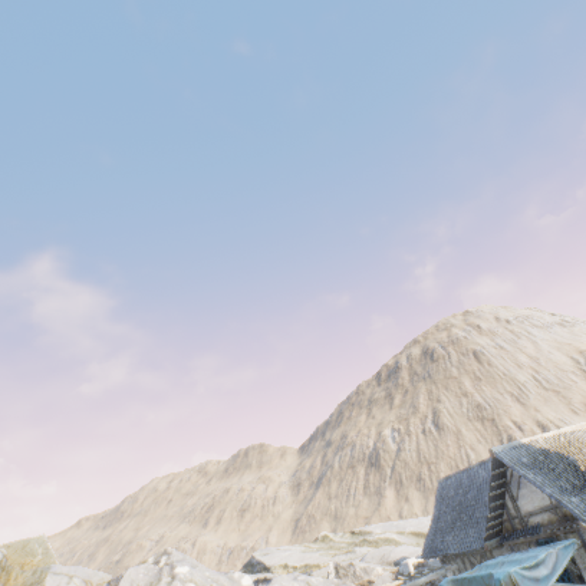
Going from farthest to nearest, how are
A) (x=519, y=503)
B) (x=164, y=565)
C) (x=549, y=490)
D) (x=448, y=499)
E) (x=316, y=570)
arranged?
(x=316, y=570), (x=164, y=565), (x=448, y=499), (x=519, y=503), (x=549, y=490)

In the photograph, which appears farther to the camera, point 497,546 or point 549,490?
point 497,546

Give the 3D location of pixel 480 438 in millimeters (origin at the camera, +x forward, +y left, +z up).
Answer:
(73634, -31962, -24547)

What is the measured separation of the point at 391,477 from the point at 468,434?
15.3 m

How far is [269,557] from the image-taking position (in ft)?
117

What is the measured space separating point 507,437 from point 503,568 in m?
64.9

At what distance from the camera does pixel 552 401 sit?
73.7 metres

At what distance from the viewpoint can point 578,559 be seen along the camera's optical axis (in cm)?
1320

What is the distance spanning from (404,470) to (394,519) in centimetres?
1048

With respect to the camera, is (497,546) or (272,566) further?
(272,566)

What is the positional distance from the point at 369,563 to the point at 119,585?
47.0 ft

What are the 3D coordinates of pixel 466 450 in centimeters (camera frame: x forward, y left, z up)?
(7264, -2905, -2600)

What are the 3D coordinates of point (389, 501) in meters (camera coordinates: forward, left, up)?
(73.01, -16.33, -33.87)

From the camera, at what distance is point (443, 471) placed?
71476 mm

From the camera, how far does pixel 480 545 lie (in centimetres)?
1749

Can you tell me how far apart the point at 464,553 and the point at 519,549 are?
3843mm

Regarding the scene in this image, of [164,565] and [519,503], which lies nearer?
[519,503]

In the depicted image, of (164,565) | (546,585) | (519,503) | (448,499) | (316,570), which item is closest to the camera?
(546,585)

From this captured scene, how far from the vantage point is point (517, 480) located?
16.1m

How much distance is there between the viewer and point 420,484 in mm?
72283

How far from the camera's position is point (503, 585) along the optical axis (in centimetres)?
1204

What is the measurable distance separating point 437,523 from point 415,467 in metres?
59.8

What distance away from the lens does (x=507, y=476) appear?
16.5 meters
